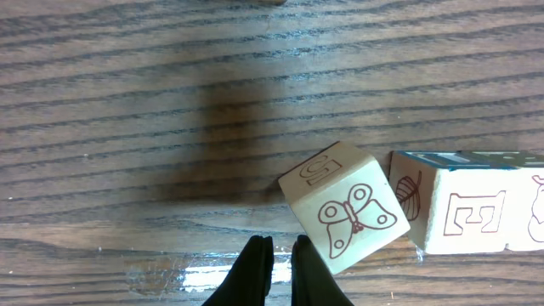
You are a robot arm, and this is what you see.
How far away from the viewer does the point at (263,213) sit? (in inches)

4.5

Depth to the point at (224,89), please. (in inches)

4.1

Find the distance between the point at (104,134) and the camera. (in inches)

4.0

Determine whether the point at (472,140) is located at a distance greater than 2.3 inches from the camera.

yes

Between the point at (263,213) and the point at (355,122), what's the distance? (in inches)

2.1

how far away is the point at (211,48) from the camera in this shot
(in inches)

4.0

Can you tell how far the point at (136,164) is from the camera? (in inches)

4.2

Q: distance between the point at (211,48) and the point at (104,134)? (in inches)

2.0

